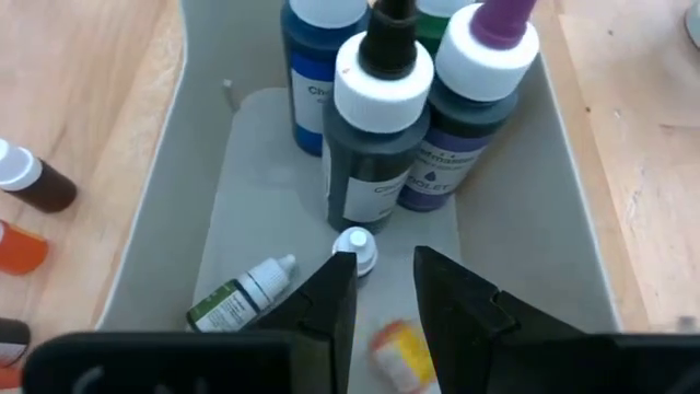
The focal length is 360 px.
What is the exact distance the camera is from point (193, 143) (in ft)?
0.497

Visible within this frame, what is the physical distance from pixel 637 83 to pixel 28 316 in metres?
0.366

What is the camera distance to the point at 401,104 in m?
0.094

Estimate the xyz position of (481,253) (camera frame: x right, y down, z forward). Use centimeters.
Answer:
(5.7, 2.4, 15.6)

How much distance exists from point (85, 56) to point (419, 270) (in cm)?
23.8

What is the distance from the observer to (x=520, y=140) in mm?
130

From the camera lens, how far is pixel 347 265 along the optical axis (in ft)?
0.298

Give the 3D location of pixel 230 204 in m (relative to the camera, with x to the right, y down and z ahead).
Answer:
(-0.061, 0.003, 0.177)

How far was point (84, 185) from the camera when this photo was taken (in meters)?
0.178

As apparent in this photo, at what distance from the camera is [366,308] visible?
0.527 feet

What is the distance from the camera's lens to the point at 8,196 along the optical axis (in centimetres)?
17.2

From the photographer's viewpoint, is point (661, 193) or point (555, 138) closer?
point (555, 138)

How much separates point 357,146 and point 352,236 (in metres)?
0.034

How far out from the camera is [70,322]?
15.0 centimetres

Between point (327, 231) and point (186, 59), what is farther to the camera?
point (327, 231)

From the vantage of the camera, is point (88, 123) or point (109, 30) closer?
point (88, 123)

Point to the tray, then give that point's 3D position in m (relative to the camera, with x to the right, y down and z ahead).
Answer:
(208, 142), at (-0.068, -0.026, 0.167)

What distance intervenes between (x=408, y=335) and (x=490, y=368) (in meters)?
0.089
